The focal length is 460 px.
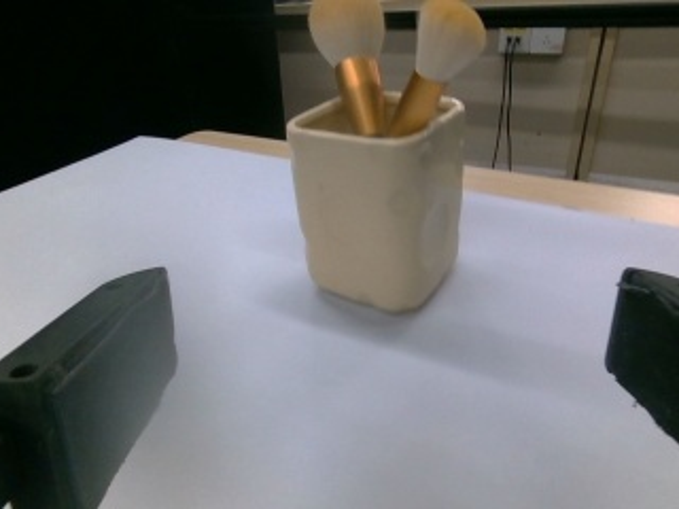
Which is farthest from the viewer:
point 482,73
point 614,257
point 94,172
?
point 482,73

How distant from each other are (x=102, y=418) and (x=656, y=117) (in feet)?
4.906

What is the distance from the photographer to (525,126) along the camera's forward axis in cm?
138.7

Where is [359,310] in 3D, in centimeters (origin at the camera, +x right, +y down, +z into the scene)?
(1.2, 3.4, 28.1)

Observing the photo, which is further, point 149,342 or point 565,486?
point 565,486

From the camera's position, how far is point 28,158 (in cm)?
107.0

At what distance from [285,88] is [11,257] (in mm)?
1319

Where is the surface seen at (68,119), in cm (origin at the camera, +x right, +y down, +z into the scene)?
(-66.2, -33.0, 113.2)

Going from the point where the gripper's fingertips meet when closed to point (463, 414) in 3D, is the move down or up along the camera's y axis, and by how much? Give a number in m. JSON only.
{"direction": "down", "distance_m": 0.068}

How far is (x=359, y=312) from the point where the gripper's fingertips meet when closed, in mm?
170

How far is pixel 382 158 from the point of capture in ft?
0.709

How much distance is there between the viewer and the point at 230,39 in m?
1.319

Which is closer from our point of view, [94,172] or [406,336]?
[406,336]

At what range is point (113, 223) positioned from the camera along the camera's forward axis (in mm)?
414

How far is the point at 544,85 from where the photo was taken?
4.273 feet

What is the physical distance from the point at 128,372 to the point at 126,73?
4.533 ft

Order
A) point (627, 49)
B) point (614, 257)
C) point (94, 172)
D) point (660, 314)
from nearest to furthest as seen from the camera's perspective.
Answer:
1. point (660, 314)
2. point (614, 257)
3. point (94, 172)
4. point (627, 49)

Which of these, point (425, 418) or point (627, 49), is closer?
point (425, 418)

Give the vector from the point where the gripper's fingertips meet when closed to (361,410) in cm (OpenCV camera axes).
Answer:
(0.0, 6.8, 10.7)

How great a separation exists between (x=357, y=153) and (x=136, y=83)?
127.5 cm

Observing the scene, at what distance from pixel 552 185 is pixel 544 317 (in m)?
0.232

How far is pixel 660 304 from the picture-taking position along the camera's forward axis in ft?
0.250

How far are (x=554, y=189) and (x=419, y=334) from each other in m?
0.263

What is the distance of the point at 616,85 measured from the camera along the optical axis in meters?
1.222

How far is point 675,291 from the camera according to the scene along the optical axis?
7.7 cm

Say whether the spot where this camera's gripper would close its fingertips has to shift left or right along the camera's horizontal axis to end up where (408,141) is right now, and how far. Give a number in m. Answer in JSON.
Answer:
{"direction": "right", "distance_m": 0.021}

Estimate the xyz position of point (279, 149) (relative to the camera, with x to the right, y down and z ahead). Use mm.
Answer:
(-78, -137, 602)
